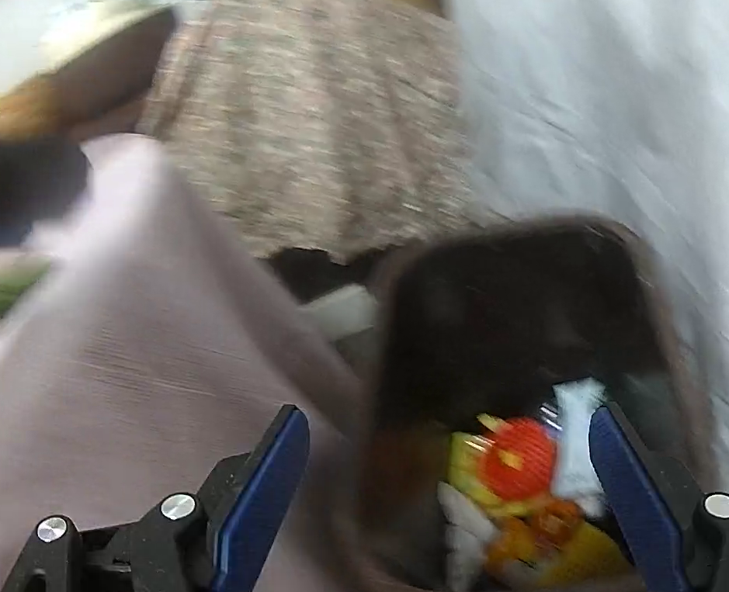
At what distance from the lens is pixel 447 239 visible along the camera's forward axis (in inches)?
15.49

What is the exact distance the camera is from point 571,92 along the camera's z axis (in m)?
0.377

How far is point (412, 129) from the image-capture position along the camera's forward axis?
82.4cm

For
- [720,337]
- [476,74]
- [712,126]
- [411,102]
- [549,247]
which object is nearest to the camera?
[712,126]

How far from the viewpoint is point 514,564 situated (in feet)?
1.170

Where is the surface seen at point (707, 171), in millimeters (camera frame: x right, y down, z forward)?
(196, -74, 217)

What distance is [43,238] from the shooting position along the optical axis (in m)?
0.258

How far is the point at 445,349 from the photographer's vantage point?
450mm

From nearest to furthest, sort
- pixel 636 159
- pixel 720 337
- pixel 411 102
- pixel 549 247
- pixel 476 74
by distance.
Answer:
pixel 720 337
pixel 636 159
pixel 549 247
pixel 476 74
pixel 411 102

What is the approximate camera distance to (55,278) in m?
0.199

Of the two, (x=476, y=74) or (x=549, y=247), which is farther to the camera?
(x=476, y=74)

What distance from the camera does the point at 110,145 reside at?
39.0 cm

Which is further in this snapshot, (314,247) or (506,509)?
(314,247)

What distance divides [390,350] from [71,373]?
0.244m

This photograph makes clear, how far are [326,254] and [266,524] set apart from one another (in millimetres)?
917

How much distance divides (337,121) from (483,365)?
503 millimetres

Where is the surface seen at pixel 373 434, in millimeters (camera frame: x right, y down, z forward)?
(4, 88, 296)

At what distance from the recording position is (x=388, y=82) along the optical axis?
0.768 metres

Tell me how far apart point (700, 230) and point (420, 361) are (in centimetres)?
25.7

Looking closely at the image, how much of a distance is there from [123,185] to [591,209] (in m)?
0.397

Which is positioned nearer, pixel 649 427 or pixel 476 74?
pixel 649 427

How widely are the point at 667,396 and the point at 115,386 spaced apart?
28.5 cm

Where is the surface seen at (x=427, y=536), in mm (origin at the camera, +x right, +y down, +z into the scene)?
(45, 198, 355)
